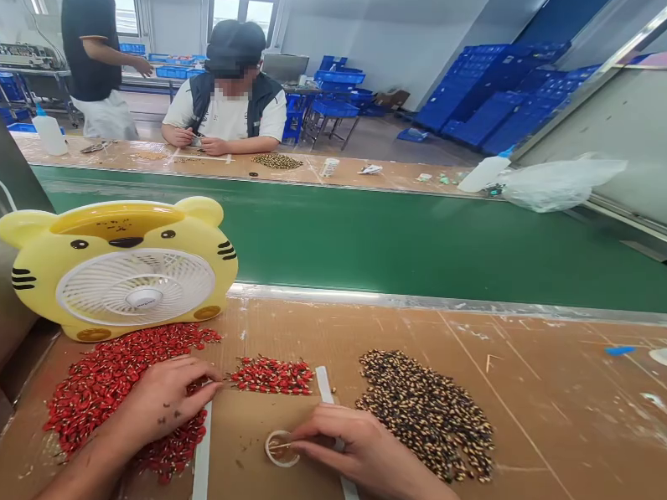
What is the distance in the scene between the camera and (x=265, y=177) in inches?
39.33

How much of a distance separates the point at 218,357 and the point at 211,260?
216 millimetres

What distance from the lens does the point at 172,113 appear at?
1055mm

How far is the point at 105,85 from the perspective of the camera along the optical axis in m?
0.972

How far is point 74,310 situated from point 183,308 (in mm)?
136

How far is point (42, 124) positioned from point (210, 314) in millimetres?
1038

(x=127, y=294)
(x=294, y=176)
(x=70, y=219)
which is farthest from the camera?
(x=294, y=176)

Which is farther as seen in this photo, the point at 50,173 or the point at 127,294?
the point at 50,173

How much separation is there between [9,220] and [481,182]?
58.01 inches

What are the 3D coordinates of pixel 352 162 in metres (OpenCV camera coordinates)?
(0.061, -0.483, 1.258)

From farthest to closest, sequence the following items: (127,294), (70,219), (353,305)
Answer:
(353,305) → (127,294) → (70,219)

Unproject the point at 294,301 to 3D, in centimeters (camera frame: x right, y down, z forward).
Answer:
(-7.0, 12.8, 50.7)

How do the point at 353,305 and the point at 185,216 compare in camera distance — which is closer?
the point at 185,216

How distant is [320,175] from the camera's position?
3.604ft

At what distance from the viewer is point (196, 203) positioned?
23.2 centimetres

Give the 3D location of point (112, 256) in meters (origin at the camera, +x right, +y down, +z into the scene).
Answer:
(-0.207, 0.007, 0.199)

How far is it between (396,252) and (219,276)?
1.286 metres

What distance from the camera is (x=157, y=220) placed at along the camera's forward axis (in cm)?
20.5

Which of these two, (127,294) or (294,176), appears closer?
(127,294)

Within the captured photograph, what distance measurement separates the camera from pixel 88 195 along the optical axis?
571mm

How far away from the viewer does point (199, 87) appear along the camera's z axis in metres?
1.008

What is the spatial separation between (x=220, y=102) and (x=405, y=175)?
0.895 metres

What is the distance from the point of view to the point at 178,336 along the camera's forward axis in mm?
345
